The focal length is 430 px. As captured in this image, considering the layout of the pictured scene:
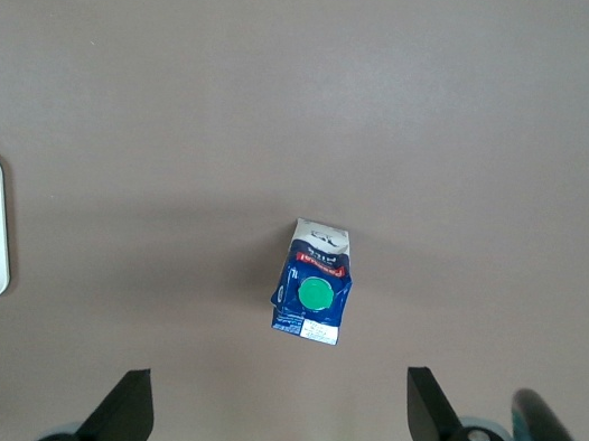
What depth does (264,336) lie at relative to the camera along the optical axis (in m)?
0.664

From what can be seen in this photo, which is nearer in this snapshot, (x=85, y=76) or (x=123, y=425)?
(x=123, y=425)

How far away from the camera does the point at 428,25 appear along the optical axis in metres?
0.563

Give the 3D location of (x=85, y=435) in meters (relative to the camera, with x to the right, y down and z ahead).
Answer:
(-0.055, 0.057, 0.116)

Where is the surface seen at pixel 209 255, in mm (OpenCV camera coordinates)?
(-124, 52, 642)

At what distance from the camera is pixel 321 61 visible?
0.579 meters

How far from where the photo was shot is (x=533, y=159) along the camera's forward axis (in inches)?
23.32

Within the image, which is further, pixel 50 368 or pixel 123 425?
pixel 50 368

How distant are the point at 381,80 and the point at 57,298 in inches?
22.61

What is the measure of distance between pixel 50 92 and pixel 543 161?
692mm

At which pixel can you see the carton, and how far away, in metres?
(311, 282), 0.443 metres

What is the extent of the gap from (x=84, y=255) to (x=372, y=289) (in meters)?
0.430

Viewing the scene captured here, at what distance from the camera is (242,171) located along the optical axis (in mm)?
615

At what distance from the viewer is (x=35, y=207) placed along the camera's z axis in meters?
0.638

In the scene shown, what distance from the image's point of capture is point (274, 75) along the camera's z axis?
586mm

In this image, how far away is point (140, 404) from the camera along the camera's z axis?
14.2cm

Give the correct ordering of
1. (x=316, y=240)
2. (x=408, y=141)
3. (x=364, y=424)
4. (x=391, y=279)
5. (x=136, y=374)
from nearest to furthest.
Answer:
1. (x=136, y=374)
2. (x=316, y=240)
3. (x=408, y=141)
4. (x=391, y=279)
5. (x=364, y=424)

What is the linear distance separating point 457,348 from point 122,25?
0.667m
